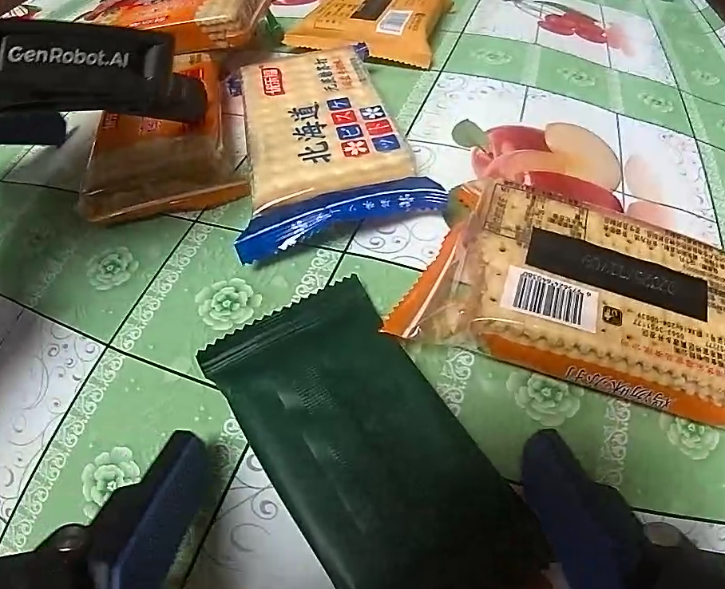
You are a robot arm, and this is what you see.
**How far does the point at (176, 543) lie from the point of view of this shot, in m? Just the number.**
0.089

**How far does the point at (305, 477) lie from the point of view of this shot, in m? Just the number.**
0.110

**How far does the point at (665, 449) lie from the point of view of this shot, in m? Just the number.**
0.115

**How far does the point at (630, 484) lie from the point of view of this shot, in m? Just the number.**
0.111

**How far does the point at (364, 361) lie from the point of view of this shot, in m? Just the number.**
0.130

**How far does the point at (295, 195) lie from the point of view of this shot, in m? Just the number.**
0.154

